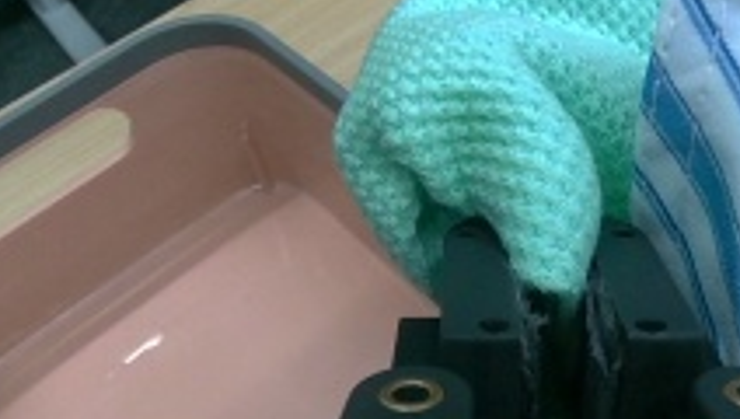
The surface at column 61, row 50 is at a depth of 169 cm.
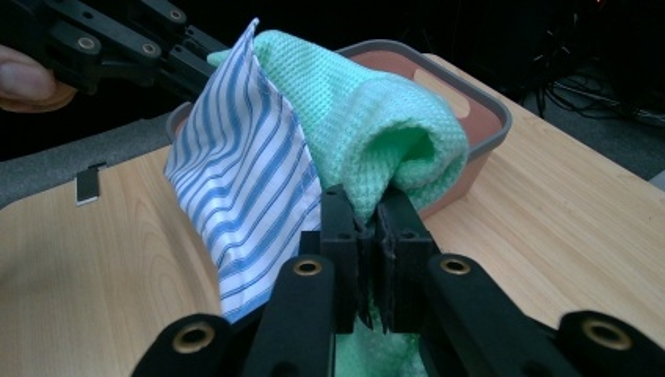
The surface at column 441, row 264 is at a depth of 7 cm.
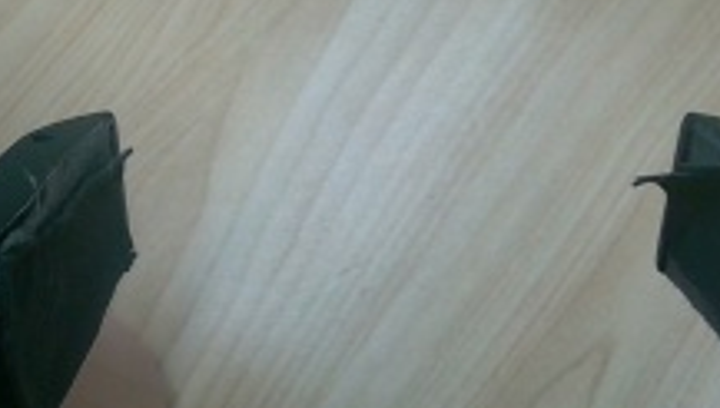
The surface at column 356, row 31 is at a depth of 23 cm.
